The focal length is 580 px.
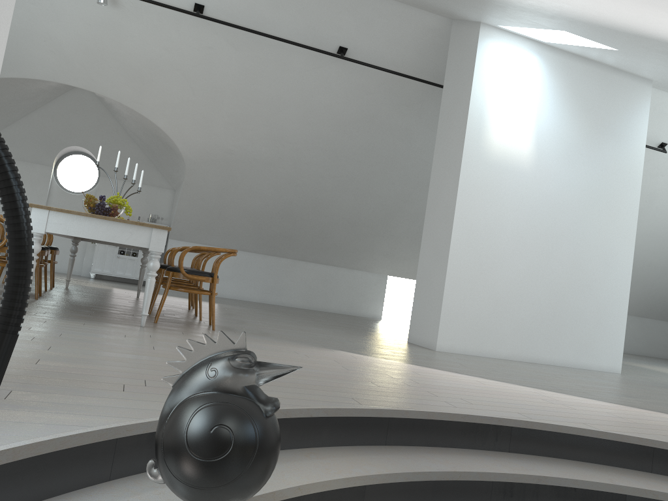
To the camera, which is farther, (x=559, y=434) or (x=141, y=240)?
(x=141, y=240)

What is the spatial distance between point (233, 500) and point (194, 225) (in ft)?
29.7

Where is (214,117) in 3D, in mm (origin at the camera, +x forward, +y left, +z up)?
(8380, 1725, 1682)

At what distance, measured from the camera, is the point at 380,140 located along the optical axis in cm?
897

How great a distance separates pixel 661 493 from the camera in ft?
8.94

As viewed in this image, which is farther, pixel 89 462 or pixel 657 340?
pixel 657 340

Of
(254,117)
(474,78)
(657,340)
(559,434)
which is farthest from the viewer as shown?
(657,340)

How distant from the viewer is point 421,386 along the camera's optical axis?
12.0ft

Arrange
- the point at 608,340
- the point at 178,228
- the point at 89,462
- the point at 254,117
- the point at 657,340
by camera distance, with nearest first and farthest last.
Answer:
1. the point at 89,462
2. the point at 608,340
3. the point at 254,117
4. the point at 178,228
5. the point at 657,340

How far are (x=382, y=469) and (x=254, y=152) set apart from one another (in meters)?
7.08

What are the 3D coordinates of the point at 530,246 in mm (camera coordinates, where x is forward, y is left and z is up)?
(6877, -2339, -156)

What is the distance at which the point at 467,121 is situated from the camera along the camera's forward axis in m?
6.64

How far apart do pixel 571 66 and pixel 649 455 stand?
5380 millimetres

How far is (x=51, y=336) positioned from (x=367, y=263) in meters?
8.41

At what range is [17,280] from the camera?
457 mm

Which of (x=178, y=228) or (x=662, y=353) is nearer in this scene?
(x=178, y=228)

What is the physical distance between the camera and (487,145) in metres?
6.72

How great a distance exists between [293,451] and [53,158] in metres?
9.53

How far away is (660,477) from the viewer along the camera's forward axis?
3003mm

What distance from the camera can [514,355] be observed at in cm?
675

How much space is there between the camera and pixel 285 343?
16.0ft

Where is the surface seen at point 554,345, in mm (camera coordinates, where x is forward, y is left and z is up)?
(6948, -2653, -1349)

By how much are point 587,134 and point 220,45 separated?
479 centimetres
